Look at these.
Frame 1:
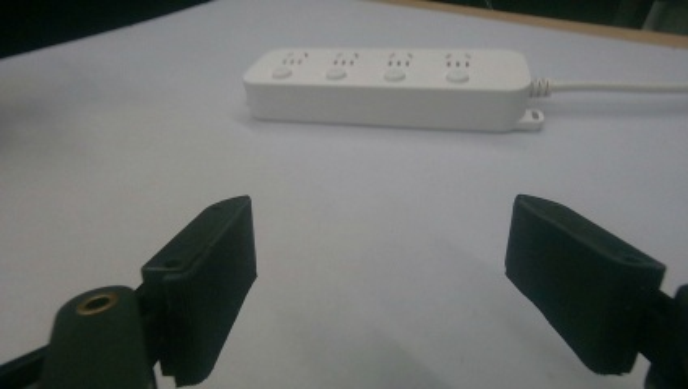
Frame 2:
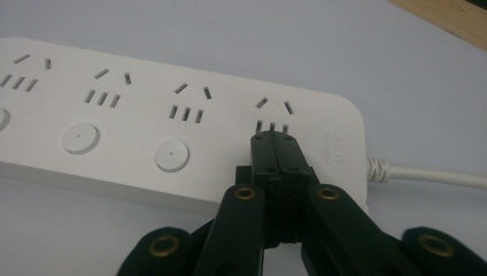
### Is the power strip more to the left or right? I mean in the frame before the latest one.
right

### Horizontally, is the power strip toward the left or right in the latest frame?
left

